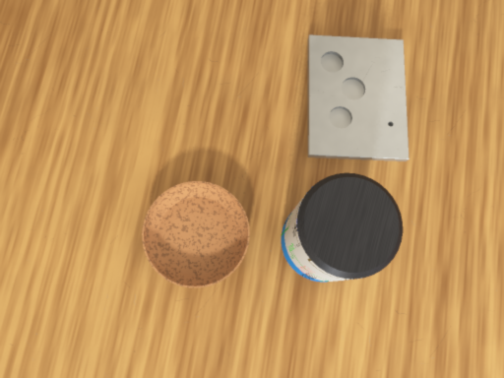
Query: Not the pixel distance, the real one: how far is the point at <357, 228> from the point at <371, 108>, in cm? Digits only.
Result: 17.2
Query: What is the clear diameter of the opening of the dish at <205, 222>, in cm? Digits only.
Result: 9.0
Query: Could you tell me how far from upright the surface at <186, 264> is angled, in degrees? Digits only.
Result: 90
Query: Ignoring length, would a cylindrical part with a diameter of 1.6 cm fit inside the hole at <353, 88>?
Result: Yes
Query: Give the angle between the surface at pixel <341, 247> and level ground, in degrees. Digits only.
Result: 0
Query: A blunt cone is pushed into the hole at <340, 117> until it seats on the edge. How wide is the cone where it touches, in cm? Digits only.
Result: 2.2
